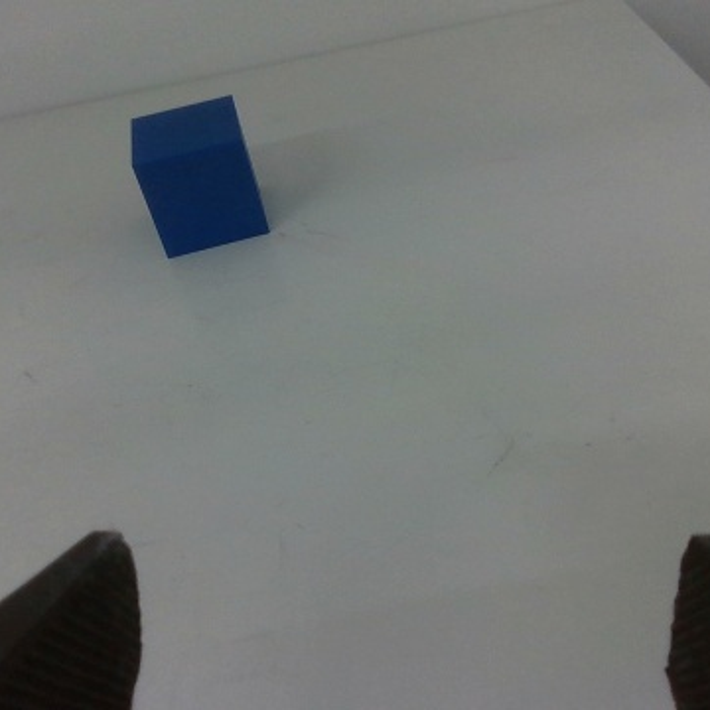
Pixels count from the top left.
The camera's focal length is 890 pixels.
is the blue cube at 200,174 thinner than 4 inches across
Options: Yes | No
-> Yes
